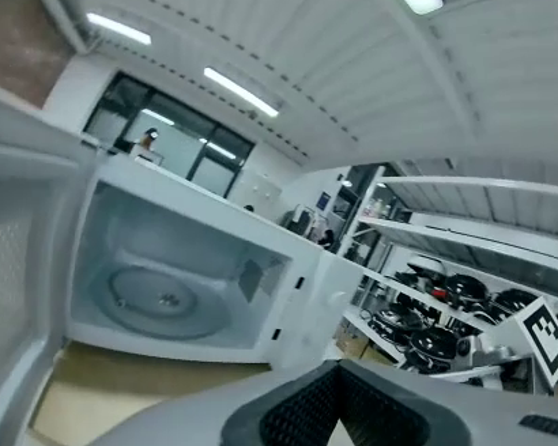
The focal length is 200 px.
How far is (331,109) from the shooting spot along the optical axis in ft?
9.909

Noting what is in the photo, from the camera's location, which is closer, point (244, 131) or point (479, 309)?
point (479, 309)

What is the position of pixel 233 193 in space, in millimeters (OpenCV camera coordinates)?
(-987, -637, 4631)

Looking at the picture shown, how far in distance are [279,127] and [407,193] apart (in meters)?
3.468

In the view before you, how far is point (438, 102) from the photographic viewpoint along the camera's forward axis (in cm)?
170.4

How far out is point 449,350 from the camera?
76.1cm

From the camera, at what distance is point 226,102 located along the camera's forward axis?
15.016 feet

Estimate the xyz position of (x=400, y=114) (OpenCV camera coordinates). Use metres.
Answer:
(1.457, -1.475, 2.259)

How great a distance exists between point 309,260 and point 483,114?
8.368 ft

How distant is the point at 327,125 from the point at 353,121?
0.491 metres

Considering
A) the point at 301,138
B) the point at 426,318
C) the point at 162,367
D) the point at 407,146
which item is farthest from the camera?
the point at 301,138

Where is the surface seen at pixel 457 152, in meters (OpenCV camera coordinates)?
(2.048, -0.966, 1.864)

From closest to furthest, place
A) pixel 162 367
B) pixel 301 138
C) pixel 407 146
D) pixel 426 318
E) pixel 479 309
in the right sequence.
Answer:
pixel 162 367, pixel 479 309, pixel 426 318, pixel 407 146, pixel 301 138

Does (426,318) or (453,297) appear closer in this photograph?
(453,297)

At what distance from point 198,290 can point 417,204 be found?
222.2cm

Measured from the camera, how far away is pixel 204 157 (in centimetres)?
495.0

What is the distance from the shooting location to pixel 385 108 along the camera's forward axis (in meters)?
2.321

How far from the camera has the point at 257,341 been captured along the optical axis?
0.334 m

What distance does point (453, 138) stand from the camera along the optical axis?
187.2cm

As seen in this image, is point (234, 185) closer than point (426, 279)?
No

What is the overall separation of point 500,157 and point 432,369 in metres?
2.277

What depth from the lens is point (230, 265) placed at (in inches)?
22.11

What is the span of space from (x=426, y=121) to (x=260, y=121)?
3.530 metres
